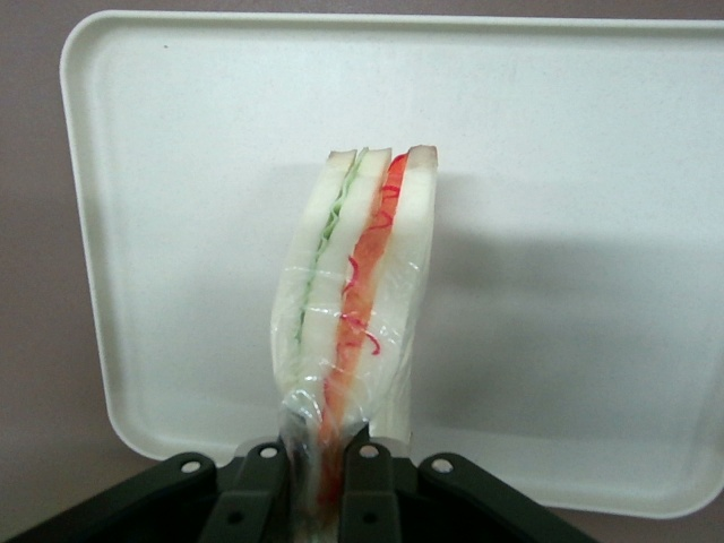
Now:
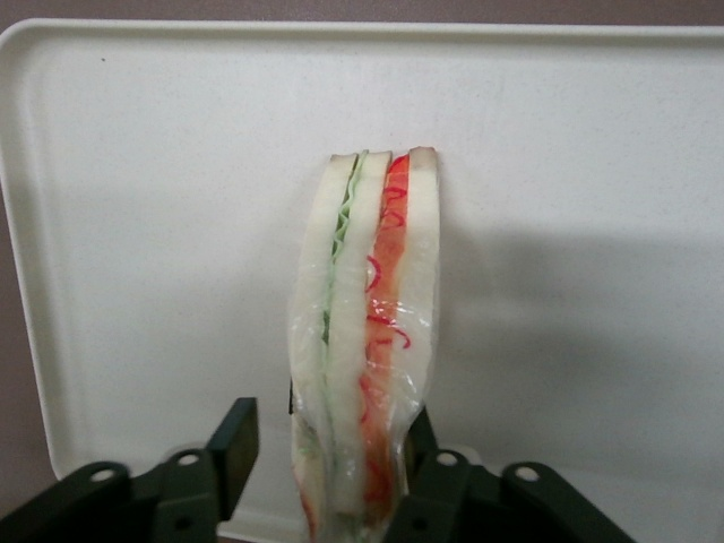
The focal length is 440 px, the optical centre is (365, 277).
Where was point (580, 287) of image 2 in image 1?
[579, 239]
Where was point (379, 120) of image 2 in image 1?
[411, 98]
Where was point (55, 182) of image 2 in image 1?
[117, 157]
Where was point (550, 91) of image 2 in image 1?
[554, 73]
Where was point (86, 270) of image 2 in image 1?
[142, 237]
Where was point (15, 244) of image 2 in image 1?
[81, 213]
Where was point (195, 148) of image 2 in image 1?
[247, 124]
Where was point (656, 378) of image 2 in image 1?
[641, 314]
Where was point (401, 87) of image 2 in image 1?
[429, 70]
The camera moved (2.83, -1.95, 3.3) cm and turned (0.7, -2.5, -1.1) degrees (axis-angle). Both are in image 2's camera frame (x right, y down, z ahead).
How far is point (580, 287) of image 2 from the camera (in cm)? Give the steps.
In image 1: (579, 239)
Lens distortion: small
With the camera's turn undone = (579, 239) rotated by (-0.7, 2.5, 1.1) degrees = (604, 248)
Disparity in y = 248 - 287 = -39 px
Pixels from centre = 248 - 277 = -29 px
Depth = (focal length * move down - pixels from centre * move ahead) / disparity = (440 * (-1.95) - (-29) * 3.3) / (-39) = (-858 - (-95.7)) / (-39) = -762.3 / (-39) = 19.5 cm
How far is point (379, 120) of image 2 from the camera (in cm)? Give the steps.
In image 1: (411, 98)
Lens distortion: small
With the camera's turn undone = (411, 98) rotated by (-0.7, 2.5, 1.1) degrees = (434, 104)
Disparity in x = 434 - 379 = 55 px
Pixels from centre = 434 - 365 = 69 px
Depth = (focal length * move right - pixels from centre * move ahead) / disparity = (440 * 2.83 - 69 * 3.3) / 55 = (1245.2 - 227.7) / 55 = 1017.5 / 55 = 18.5 cm
